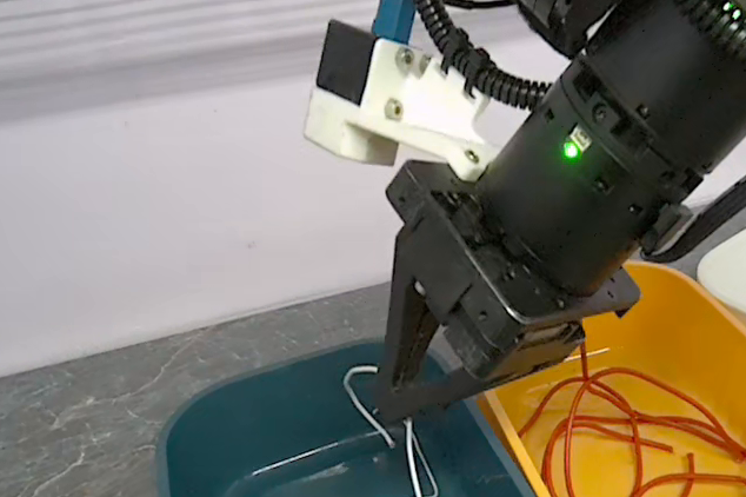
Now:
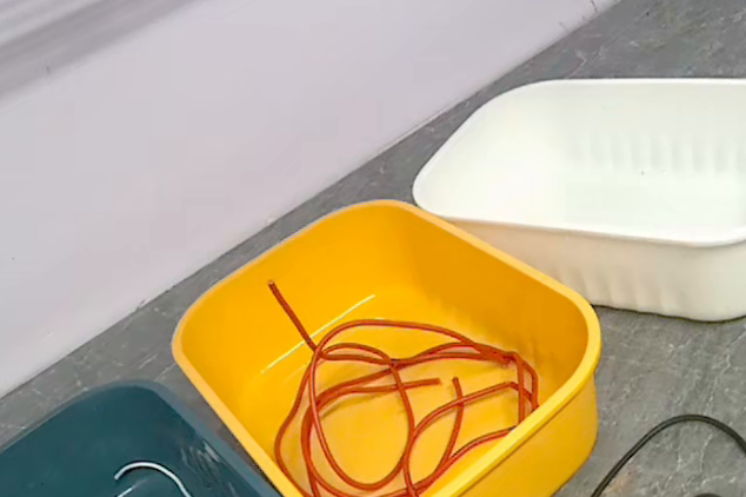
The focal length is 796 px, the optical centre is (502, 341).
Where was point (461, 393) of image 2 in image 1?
[693, 470]
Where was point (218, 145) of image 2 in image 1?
hidden
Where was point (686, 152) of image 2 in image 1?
out of view
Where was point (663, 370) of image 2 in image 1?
out of view
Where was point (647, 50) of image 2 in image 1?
out of view
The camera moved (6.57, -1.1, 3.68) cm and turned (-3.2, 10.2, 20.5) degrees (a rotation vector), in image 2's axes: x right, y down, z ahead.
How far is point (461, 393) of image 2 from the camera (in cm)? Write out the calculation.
In image 1: (693, 470)
Lens distortion: small, but non-square pixels can throw off triangulation
Depth ≈ 44.7 cm
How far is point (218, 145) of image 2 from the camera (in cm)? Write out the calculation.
In image 1: hidden, so can't triangulate
Depth ≈ 66.2 cm
